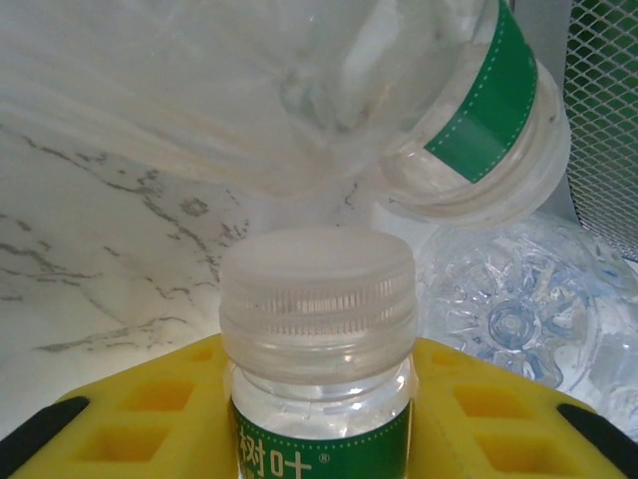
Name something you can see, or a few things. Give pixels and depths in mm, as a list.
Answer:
- green-labelled bottle (317, 299): 63 mm

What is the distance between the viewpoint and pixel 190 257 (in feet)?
0.287

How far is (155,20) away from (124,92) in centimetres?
1.4

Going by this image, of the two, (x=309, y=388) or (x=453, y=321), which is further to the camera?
(x=453, y=321)

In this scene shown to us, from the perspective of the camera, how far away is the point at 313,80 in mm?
89

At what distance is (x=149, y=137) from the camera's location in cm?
7.5

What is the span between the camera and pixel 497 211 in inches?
3.30

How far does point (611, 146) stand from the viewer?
0.354 ft

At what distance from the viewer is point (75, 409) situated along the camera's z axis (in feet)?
0.203

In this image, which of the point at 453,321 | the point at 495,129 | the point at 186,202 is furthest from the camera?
the point at 453,321

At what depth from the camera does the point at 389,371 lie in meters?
0.070

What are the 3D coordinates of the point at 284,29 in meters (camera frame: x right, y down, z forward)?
(-0.007, -0.044, 0.082)

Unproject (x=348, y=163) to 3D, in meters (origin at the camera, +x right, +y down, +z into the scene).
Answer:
(0.008, -0.019, 0.101)

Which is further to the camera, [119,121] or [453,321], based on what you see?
[453,321]

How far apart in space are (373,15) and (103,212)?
74 millimetres

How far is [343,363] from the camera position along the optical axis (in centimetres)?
6.4

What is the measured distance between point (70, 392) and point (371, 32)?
9.8 cm

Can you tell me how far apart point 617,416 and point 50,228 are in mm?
166
